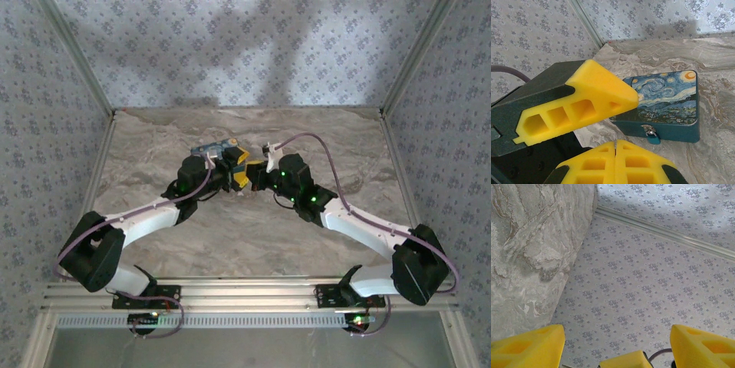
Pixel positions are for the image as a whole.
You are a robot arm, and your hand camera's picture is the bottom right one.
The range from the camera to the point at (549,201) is 13.9in.
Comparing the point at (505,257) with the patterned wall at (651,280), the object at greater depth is the patterned wall at (651,280).
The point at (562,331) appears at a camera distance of 3.6in.
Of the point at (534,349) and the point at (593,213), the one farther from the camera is the point at (593,213).
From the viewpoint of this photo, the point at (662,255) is 28.9in away.
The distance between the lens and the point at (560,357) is 3.5in.
